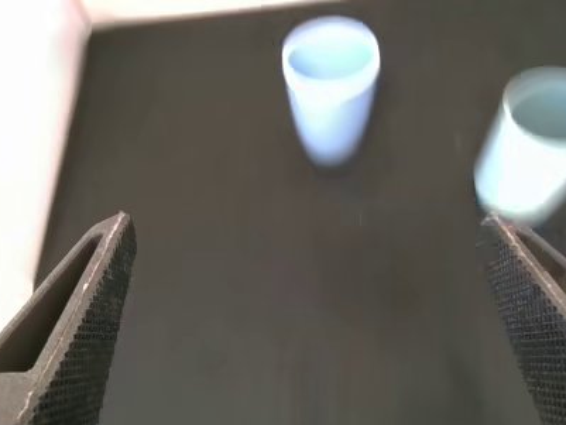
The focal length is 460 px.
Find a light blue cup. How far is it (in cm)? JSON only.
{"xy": [330, 48], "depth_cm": 39.7}
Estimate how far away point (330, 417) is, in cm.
33.7
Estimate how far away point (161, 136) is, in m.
0.50
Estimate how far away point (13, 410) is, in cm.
7.1
